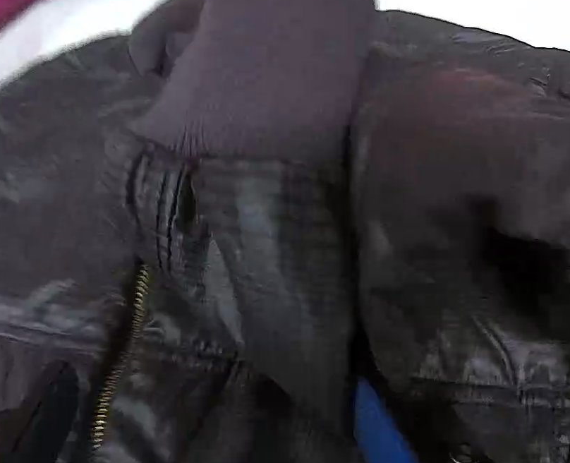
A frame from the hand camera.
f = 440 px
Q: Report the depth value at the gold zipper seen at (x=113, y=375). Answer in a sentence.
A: The depth is 0.146 metres.
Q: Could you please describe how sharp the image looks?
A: Somewhat soft and blurry
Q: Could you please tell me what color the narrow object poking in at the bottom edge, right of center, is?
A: The narrow object there is blue.
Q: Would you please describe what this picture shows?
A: It shows a close-up of a dark, shiny, leather-like jacket with a gold-toned zipper and a purplish-grey knit section, lying on a white surface.
